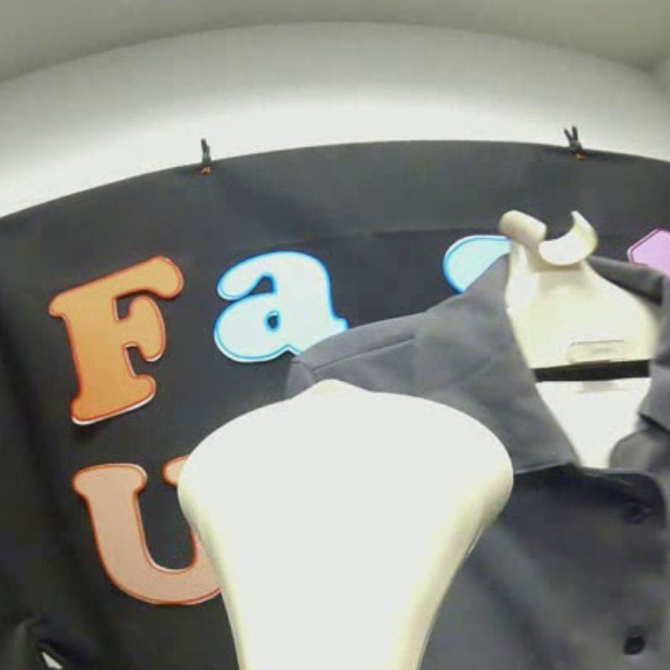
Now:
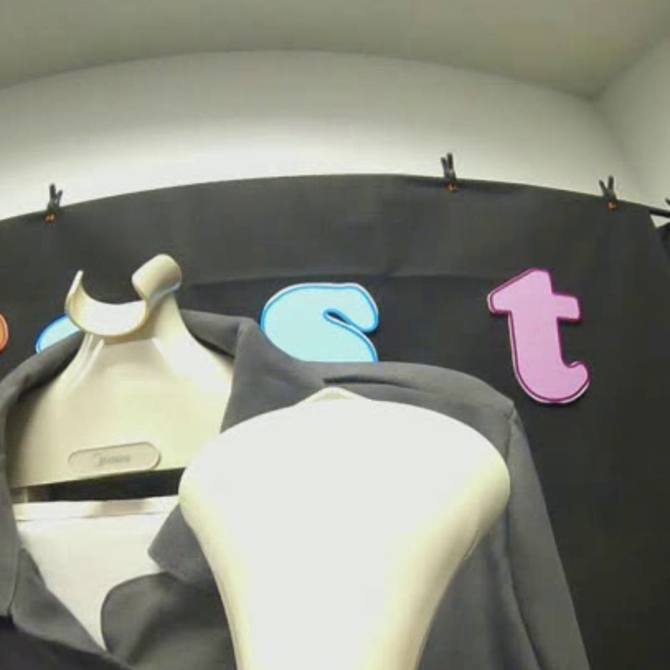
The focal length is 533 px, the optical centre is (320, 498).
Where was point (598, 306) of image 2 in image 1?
out of view
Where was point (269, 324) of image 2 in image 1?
[451, 268]
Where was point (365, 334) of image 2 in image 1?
hidden
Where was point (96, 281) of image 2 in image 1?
[274, 230]
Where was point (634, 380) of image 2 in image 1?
out of view
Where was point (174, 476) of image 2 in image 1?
[643, 379]
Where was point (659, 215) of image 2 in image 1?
out of view
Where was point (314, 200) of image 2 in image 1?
[467, 161]
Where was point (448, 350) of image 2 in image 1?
hidden
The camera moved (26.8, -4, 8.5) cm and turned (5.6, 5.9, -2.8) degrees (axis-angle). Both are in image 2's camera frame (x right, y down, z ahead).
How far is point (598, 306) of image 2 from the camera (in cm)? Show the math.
Same point in image 1: out of view, so can't triangulate
Estimated depth ~ 93.2 cm
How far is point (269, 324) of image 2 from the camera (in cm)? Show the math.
Same point in image 1: (451, 268)
Lens distortion: too large to triangulate
Estimated depth ~ 88.3 cm
